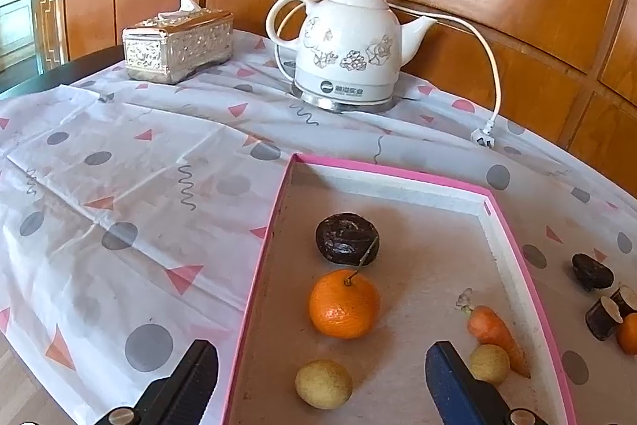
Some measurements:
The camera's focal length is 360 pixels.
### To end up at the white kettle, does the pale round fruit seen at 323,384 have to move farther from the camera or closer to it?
farther

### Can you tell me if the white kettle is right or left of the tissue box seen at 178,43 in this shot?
right

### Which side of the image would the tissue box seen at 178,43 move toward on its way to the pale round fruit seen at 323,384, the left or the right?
right

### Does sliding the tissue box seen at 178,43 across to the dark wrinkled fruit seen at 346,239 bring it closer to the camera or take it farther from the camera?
closer

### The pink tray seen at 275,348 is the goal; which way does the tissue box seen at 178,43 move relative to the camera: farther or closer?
closer

